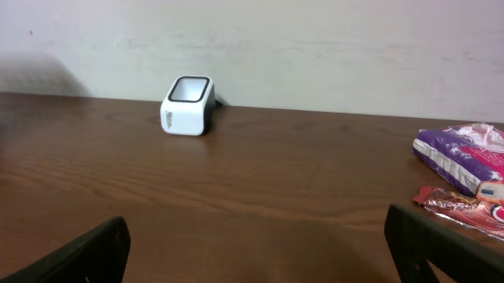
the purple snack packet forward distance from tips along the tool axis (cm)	25
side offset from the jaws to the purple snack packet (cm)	30 to the right
